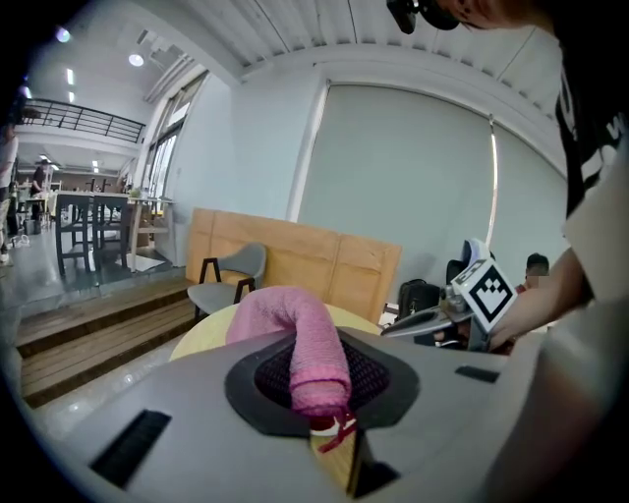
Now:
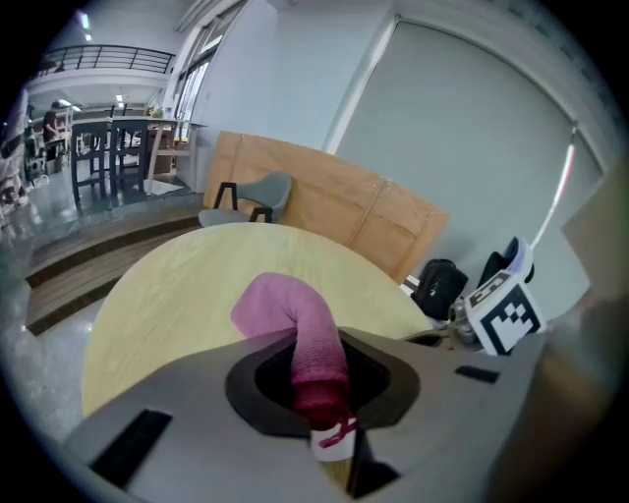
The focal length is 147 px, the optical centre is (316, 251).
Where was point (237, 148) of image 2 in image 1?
[212, 224]
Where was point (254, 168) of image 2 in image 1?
[230, 241]
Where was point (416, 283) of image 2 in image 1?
[396, 307]
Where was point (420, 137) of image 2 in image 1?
[362, 188]
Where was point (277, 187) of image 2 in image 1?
[254, 257]
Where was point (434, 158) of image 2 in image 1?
[378, 202]
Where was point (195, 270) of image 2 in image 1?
[217, 346]
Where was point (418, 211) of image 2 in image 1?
[374, 251]
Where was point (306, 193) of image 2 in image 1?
[280, 257]
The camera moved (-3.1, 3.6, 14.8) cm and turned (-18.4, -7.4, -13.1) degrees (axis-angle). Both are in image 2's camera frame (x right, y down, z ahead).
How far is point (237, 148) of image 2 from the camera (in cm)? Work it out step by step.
Same point in image 1: (212, 224)
Lens distortion: too large to triangulate
Depth by eye ≈ 107.3 cm
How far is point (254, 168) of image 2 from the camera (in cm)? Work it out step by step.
Same point in image 1: (230, 241)
Lens distortion: too large to triangulate
Depth by eye ≈ 106.5 cm
